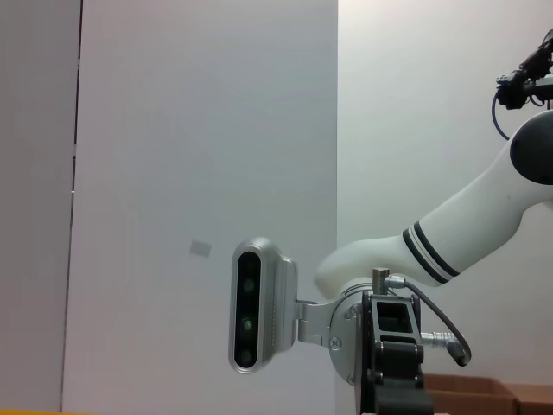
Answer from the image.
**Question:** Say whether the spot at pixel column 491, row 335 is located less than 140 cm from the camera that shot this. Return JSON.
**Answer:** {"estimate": false}

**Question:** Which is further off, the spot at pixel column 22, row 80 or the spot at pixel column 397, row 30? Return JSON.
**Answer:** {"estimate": "spot at pixel column 397, row 30"}

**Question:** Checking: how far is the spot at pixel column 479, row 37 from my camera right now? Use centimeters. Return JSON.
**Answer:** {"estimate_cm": 234}

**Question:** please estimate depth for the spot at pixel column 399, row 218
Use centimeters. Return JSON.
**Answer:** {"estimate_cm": 237}

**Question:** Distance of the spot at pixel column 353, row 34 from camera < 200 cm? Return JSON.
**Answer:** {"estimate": false}

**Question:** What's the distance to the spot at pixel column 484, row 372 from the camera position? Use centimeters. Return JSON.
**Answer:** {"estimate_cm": 252}

